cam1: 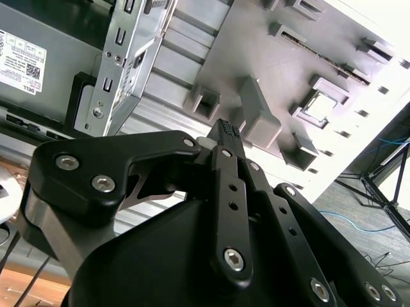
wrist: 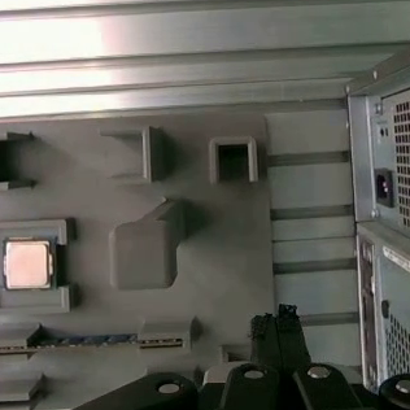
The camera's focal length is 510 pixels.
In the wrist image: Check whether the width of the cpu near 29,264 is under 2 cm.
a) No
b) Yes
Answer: a
